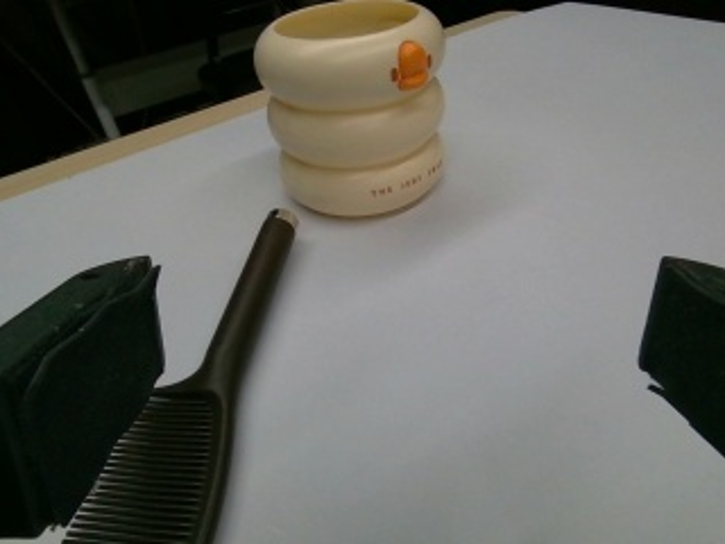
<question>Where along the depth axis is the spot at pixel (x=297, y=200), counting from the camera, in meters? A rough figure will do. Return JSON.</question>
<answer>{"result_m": 0.30}</answer>
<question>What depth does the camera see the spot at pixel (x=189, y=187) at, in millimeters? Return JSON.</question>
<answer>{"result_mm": 340}</answer>
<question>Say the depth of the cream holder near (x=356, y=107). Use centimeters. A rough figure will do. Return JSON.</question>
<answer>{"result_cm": 24}</answer>
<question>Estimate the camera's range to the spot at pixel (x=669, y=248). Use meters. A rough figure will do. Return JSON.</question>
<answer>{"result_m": 0.24}</answer>
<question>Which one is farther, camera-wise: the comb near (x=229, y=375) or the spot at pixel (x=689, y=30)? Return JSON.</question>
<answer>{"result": "spot at pixel (x=689, y=30)"}</answer>
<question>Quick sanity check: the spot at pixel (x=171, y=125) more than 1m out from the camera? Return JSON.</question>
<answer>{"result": false}</answer>
